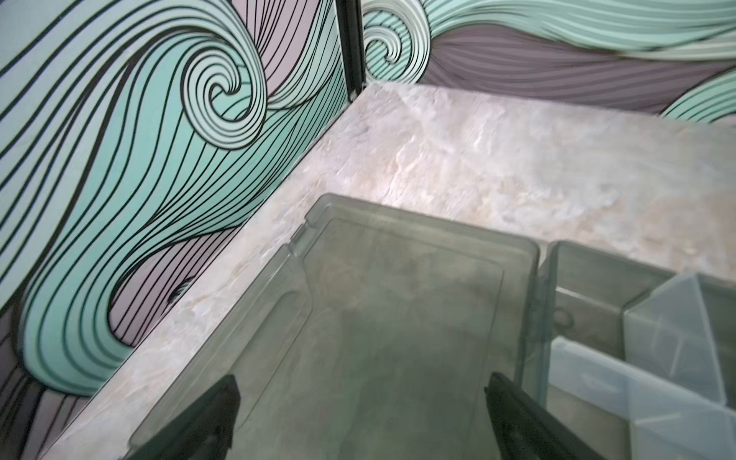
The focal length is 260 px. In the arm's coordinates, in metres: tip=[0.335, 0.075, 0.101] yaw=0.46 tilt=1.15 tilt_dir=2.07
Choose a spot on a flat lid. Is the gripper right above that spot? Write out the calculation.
Flat lid: pixel (398, 298)
Going straight down, the gripper lands at: (375, 418)
Offset right in the image ≈ 0.023 m
Offset up in the image ≈ 0.077 m
Image right, in the arm's axes = (cos(yaw), sin(yaw)) = (cos(0.46), sin(0.46)) = (0.896, 0.444)
Image up, in the arm's axes = (-sin(yaw), cos(yaw)) = (-0.444, 0.896)
Move = offset right * image right + offset up * image up = 0.023 * (0.896, 0.444) + 0.077 * (-0.444, 0.896) = (-0.014, 0.079) m
Goal = tip + move = (0.335, 0.075) + (-0.014, 0.079) = (0.321, 0.154) m
Length of the move = sqrt((-0.014)^2 + 0.079^2) = 0.080 m
Lined up (within 0.02 m)? 0.080 >= 0.02, so no
